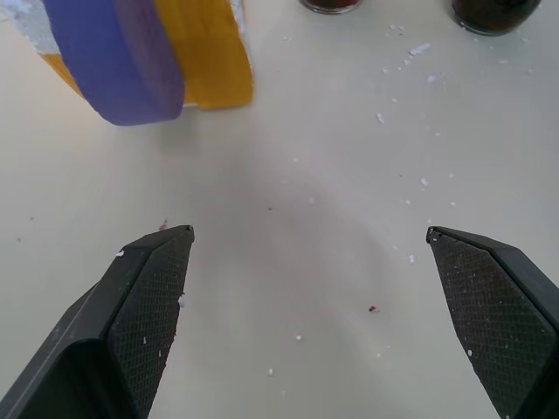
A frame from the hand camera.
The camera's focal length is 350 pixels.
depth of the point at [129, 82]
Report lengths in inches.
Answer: About 5.1 in
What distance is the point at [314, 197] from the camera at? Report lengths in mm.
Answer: About 188 mm
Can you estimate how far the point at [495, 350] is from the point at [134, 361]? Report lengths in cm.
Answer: About 7.3 cm
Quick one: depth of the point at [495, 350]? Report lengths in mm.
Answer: About 71 mm
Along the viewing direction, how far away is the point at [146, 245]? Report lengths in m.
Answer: About 0.079 m
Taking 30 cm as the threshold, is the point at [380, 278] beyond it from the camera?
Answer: No
